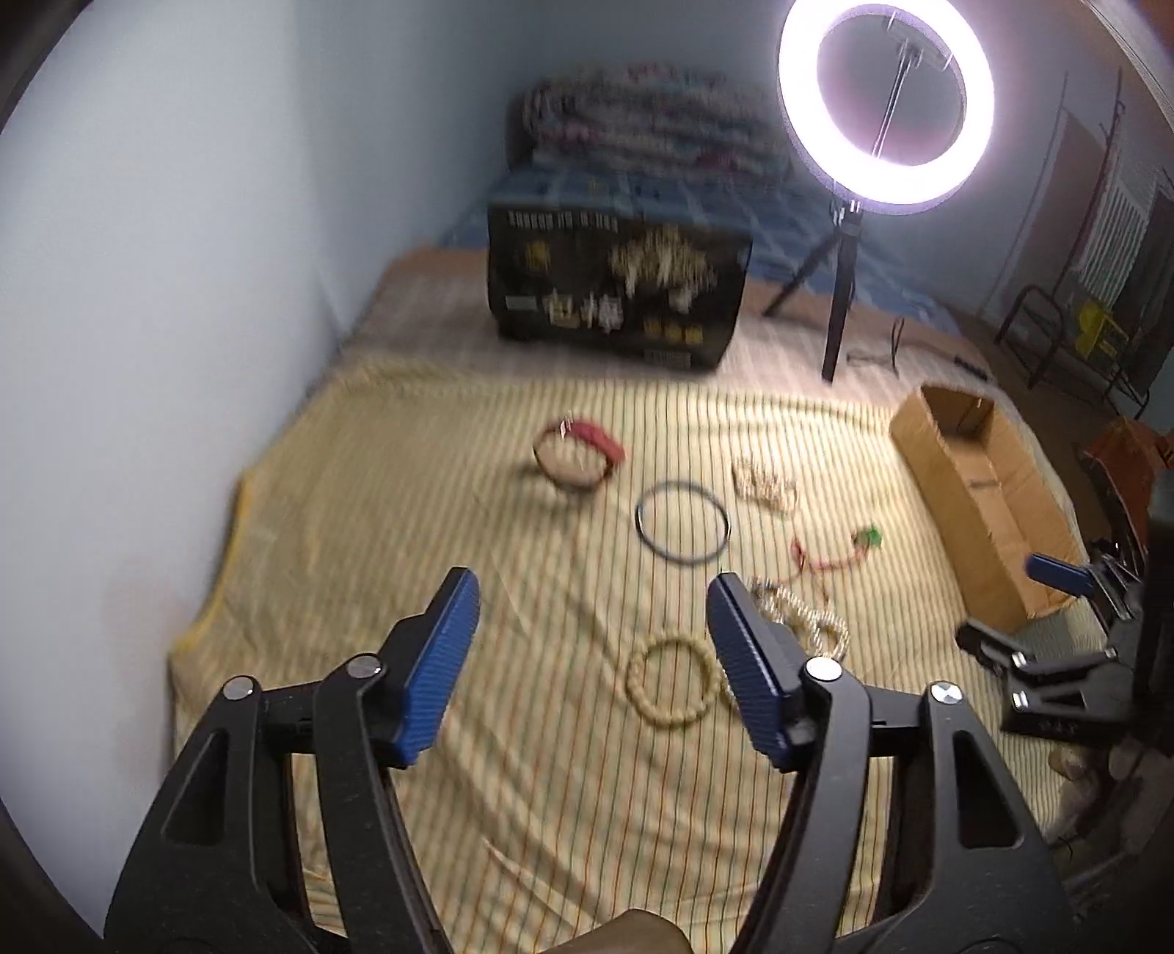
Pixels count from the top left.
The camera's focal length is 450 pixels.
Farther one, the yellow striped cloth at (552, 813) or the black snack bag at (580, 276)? black snack bag
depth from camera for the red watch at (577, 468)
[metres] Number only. 0.342
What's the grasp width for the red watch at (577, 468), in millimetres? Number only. 58
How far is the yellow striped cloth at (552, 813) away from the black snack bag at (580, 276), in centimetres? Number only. 41.3
